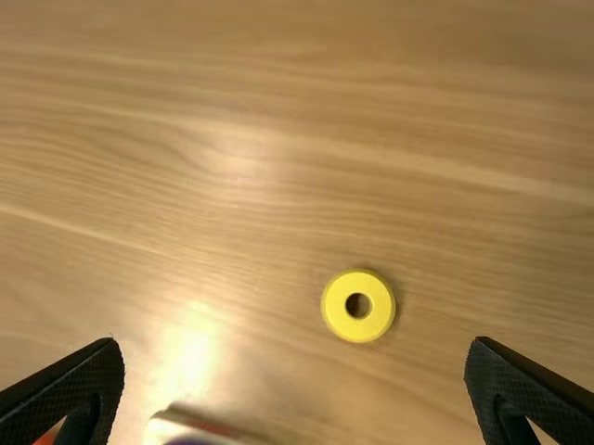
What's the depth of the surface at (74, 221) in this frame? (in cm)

30.0

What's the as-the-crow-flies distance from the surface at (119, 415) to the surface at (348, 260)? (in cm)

20.4

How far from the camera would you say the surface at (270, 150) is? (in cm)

28.5

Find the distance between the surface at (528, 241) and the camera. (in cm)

24.5

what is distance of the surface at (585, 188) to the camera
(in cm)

24.6

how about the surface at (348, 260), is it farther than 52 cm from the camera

no

